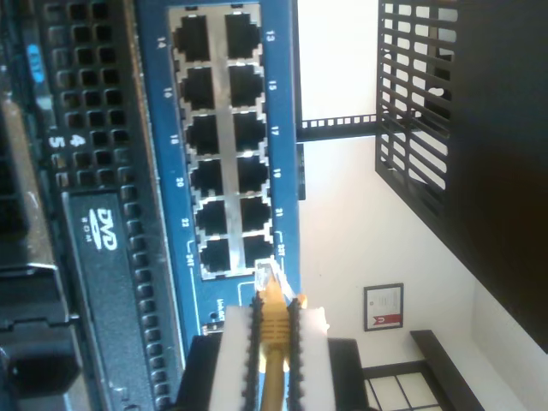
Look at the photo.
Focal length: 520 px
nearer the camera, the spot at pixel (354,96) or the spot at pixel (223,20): the spot at pixel (223,20)
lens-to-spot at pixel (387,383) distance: 416 cm
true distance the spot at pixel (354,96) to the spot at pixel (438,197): 261 cm
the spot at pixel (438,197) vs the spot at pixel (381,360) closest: the spot at pixel (438,197)
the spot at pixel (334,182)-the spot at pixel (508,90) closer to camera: the spot at pixel (508,90)
